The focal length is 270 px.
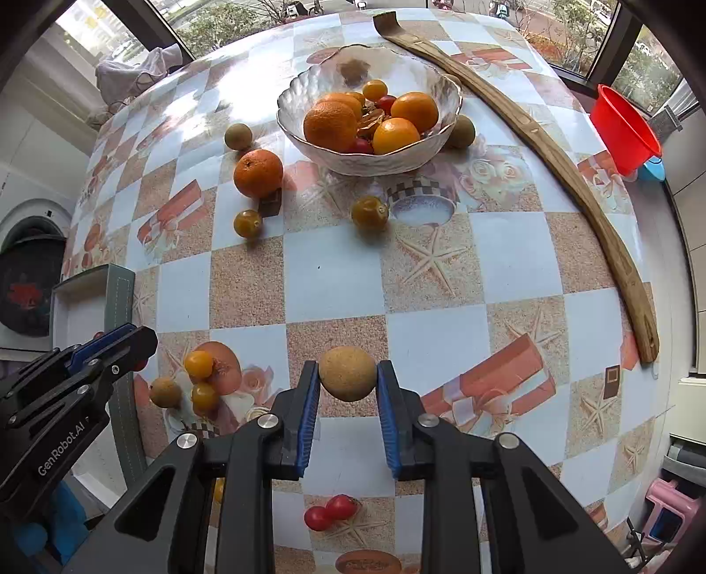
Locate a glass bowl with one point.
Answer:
(308,84)

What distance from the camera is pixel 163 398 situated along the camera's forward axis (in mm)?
167

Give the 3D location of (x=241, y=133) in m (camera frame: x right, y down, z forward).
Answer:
(-0.091, -0.146, 0.191)

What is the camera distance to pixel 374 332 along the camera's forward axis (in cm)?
16.8

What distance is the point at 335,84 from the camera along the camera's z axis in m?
0.177

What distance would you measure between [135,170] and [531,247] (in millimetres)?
439

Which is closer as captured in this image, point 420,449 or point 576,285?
point 420,449

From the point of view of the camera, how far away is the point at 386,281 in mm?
171

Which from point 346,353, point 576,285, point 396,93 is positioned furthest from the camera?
point 396,93

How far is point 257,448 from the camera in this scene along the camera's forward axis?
0.202 ft

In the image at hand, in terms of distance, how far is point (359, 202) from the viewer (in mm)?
163

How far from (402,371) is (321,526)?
12.3 centimetres

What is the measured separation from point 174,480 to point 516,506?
0.259 ft

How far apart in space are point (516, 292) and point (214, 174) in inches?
10.52

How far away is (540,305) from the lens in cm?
15.0

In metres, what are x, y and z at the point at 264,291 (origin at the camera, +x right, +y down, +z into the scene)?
(-0.057, -0.007, 0.184)

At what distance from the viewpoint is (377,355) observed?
16.5 cm

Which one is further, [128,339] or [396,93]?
[396,93]
